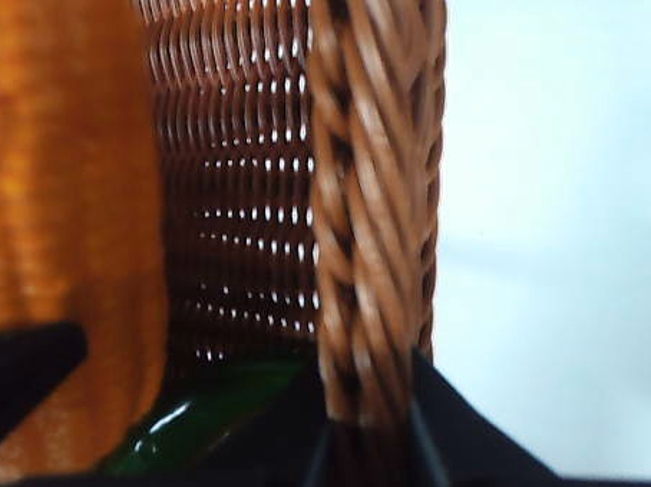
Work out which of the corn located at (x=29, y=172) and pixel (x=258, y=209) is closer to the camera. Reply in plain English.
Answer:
The corn located at (x=29, y=172) is closer.
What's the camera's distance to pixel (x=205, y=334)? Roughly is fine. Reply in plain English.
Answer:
Estimated at 21 cm.
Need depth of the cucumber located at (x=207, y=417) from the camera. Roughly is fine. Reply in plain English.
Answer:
Approximately 17 cm.
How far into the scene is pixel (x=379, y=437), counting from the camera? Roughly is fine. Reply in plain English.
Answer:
Roughly 10 cm from the viewpoint.
